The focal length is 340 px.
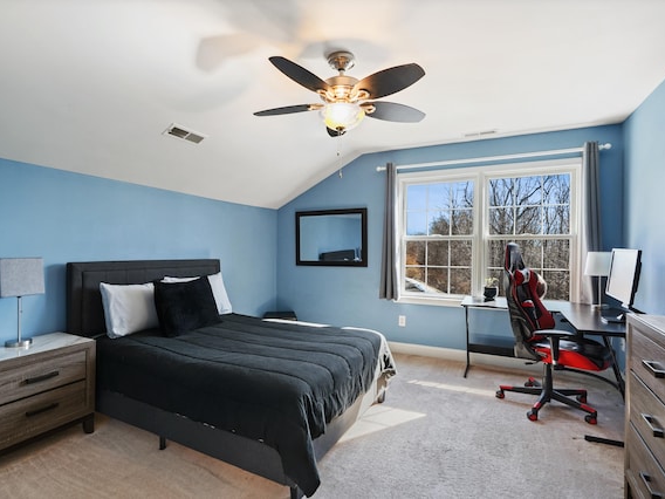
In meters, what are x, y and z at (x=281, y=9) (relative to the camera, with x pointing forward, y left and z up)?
(1.80, 0.27, 1.26)

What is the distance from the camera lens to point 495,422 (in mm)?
2557

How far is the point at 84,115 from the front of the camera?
2367 millimetres

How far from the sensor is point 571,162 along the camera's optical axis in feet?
11.5

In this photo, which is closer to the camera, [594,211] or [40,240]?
[40,240]

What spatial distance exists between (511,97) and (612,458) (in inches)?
104

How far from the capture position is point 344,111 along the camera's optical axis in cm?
208

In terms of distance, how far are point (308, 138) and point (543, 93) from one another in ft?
7.02

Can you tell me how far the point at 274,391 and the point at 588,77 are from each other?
9.79 ft

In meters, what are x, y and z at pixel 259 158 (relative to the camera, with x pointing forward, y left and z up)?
(3.65, 0.78, 0.97)

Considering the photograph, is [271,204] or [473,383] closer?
[473,383]

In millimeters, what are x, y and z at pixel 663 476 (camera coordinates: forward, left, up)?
(1253, -1217, -834)

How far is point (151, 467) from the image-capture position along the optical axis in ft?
6.66

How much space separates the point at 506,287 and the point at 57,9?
10.8 feet

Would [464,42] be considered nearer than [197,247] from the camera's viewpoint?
Yes

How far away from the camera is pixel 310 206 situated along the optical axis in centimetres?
480

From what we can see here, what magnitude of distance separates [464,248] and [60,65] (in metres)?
3.85

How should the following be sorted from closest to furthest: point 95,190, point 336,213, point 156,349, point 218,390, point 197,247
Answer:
point 218,390, point 156,349, point 95,190, point 197,247, point 336,213

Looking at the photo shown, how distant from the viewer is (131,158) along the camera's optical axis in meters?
2.91

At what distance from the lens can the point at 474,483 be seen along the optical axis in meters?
1.89

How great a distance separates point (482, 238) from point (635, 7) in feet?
7.94

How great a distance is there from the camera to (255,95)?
8.70ft

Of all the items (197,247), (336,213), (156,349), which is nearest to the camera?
(156,349)
